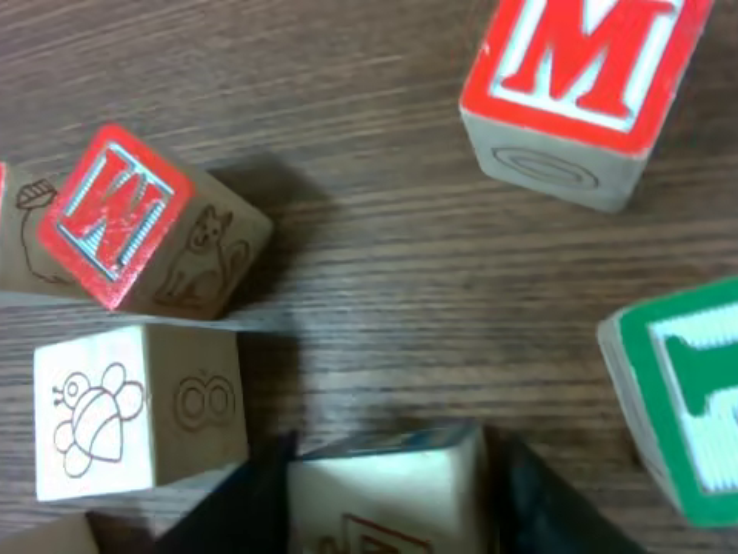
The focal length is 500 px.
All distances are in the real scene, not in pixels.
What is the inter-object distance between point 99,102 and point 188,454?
11.3 cm

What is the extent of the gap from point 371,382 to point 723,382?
6.7cm

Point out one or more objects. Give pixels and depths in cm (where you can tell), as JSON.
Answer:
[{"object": "red marking", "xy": [354, 533]}, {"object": "bee cube", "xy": [132, 408], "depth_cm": 9.4}]

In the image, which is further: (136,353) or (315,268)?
(315,268)

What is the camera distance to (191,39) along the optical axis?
0.145 metres

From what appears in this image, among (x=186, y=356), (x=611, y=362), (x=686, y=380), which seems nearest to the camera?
(x=686, y=380)

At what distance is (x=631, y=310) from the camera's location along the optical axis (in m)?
0.067

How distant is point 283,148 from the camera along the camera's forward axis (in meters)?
0.128

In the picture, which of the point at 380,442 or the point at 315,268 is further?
the point at 315,268

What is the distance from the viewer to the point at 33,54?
0.169m

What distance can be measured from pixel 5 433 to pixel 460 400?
131 mm

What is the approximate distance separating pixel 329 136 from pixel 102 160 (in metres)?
0.050

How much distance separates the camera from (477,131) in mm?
85

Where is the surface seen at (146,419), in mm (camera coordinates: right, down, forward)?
(-40, 26, 93)

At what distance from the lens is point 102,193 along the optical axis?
0.341 ft

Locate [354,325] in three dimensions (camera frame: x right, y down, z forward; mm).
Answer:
(-3, 11, 113)

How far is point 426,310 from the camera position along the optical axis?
0.354ft

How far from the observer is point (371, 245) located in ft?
0.377
